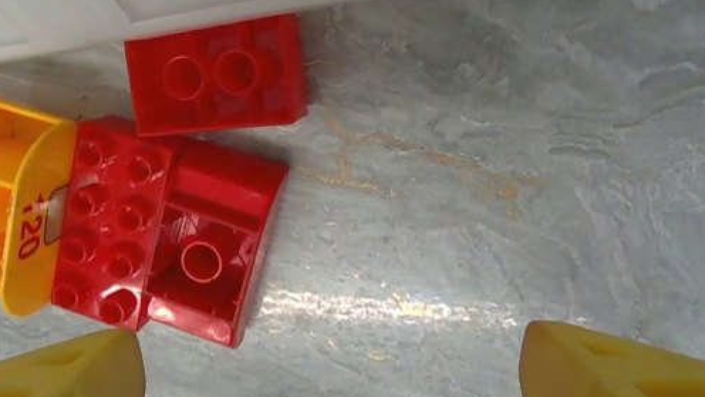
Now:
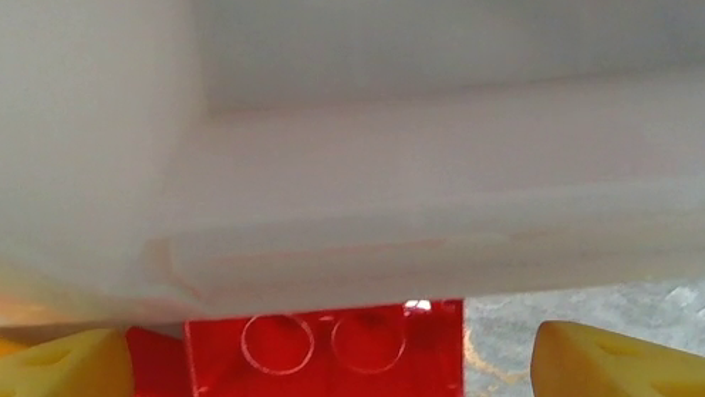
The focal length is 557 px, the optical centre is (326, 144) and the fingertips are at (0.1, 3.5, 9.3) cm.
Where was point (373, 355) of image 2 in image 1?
[240, 83]
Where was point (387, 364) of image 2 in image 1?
[248, 87]
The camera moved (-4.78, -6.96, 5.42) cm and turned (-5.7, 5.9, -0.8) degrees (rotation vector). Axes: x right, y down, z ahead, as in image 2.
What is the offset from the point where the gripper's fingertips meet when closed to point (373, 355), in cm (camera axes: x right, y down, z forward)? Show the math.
Match in image 1: (240, 83)
Lens distortion: small
Corrected for the turn = (240, 83) rotated by (5.7, -5.9, 0.8) degrees = (179, 22)
Disparity in y = 22 - 355 = -333 px
Pixels from centre = 22 - 144 = -122 px
Depth = (focal length · move down - pixels from centre · move ahead) / disparity = (557 · (-6.96) - (-122) · 5.42) / (-333) = (-3876.72 - (-661.24)) / (-333) = -3215.48 / (-333) = 9.7 cm
Right of the camera = (x - centre x) · depth / focal length = (373 - 326) · 9.7 / 557 = 0.8 cm
Down from the camera = (y - centre y) · depth / focal length = (355 - 144) · 9.7 / 557 = 3.7 cm
From the fingertips = (right, down, depth) - fingertips = (0.8, 3.7, 9.7) - (0.1, 3.5, 9.3) = (0.7, 0.2, 0.4) cm
Between the fingers? yes
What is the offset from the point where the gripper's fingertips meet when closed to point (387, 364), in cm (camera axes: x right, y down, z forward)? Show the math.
Match in image 1: (248, 87)
Lens distortion: small
Corrected for the turn = (248, 87) rotated by (5.7, -5.9, 0.8) degrees = (188, 27)
Disparity in y = 27 - 364 = -337 px
Pixels from centre = 27 - 144 = -117 px
Depth = (focal length · move down - pixels from centre · move ahead) / disparity = (557 · (-6.96) - (-117) · 5.42) / (-337) = (-3876.72 - (-634.14)) / (-337) = -3242.58 / (-337) = 9.6 cm
Right of the camera = (x - centre x) · depth / focal length = (387 - 326) · 9.6 / 557 = 1.1 cm
Down from the camera = (y - centre y) · depth / focal length = (364 - 144) · 9.6 / 557 = 3.8 cm
From the fingertips = (right, down, depth) - fingertips = (1.1, 3.8, 9.6) - (0.1, 3.5, 9.3) = (1.0, 0.3, 0.3) cm
Between the fingers? yes
